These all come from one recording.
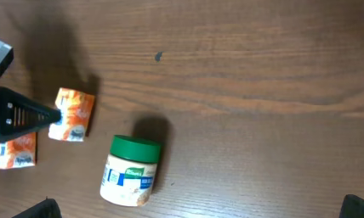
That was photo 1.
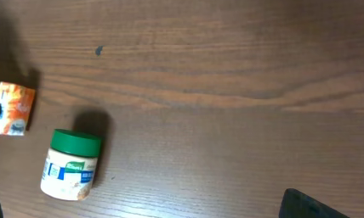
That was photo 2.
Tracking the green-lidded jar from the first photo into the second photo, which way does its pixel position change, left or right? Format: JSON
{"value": "left"}

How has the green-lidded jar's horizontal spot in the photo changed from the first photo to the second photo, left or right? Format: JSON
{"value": "left"}

